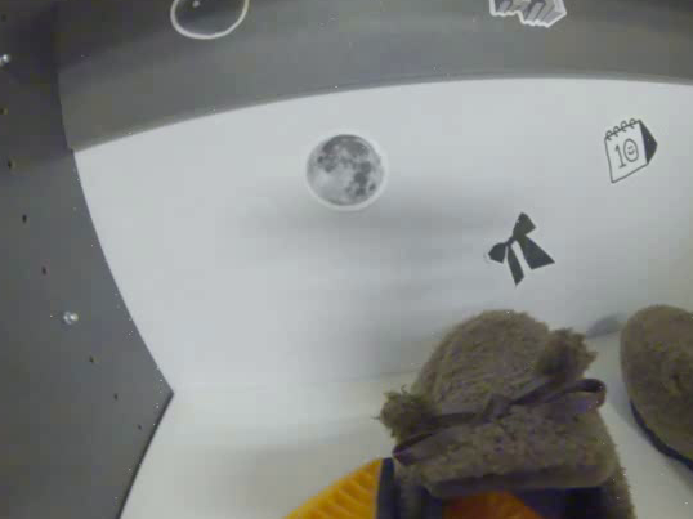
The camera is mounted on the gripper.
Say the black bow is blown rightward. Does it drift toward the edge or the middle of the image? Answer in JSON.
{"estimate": "the edge"}

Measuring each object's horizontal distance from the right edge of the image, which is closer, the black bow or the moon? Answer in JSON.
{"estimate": "the black bow"}

